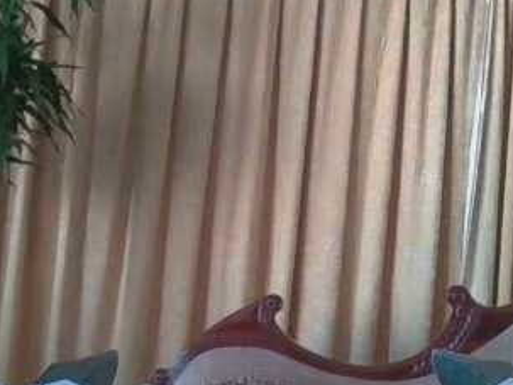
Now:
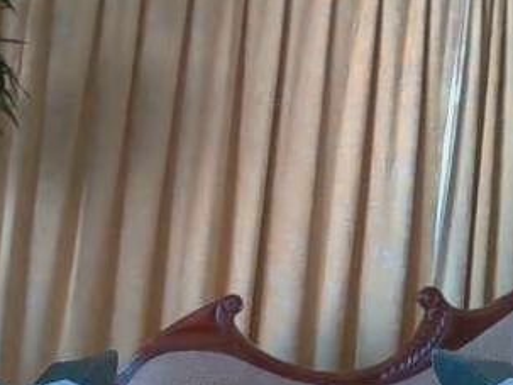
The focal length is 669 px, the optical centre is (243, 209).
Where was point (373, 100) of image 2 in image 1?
[401, 111]
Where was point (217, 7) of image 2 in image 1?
[253, 27]
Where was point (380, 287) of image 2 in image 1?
[411, 287]
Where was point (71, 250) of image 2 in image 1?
[122, 255]
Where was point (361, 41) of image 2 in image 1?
[389, 55]
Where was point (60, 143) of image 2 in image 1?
[109, 156]
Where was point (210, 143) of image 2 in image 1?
[249, 154]
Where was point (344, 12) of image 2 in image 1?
[373, 28]
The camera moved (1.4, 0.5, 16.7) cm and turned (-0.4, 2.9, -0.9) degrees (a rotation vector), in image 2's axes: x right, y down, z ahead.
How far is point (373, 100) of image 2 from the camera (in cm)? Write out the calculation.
Same point in image 1: (401, 111)
Lens distortion: small
Without the rotation = (401, 111) rotated by (0.4, -2.9, 0.9) degrees = (367, 109)
Parallax in y = 109 - 100 = 9 px, too small to triangulate
Depth: about 244.3 cm
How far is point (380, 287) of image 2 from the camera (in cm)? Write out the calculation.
Same point in image 1: (411, 287)
Lens distortion: small
Without the rotation = (411, 287) rotated by (0.4, -2.9, 0.9) degrees = (374, 284)
Parallax in x = 374 - 380 = -6 px, too small to triangulate
Depth: about 239.4 cm
